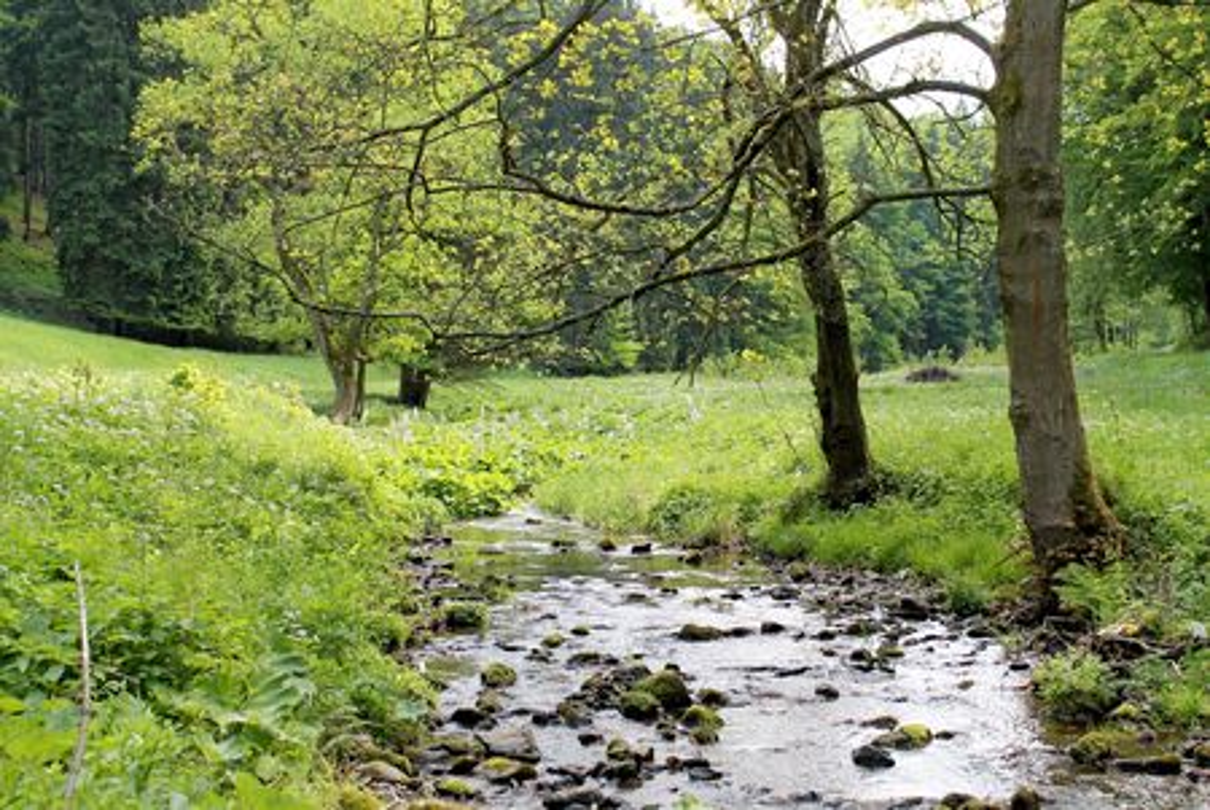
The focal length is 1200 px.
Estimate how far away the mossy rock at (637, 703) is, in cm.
768.4
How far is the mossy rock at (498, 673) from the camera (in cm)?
849.2
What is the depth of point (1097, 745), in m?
6.693
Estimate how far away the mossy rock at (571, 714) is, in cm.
762.1
